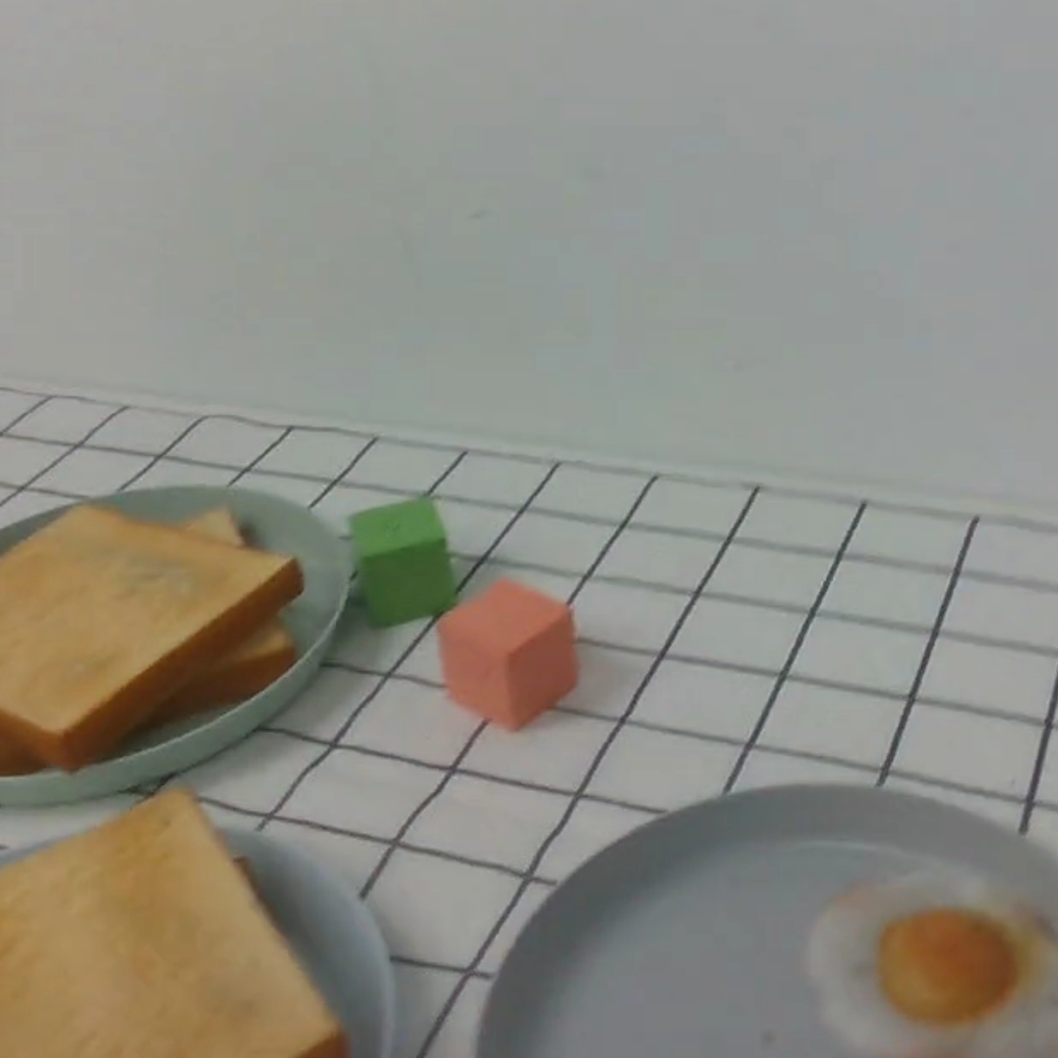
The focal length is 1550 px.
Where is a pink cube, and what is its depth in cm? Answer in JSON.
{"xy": [506, 631], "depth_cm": 55.7}
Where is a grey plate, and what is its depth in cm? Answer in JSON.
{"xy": [652, 969], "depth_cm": 46.0}
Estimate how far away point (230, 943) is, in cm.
42.9
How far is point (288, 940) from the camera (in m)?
0.48
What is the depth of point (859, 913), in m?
0.47
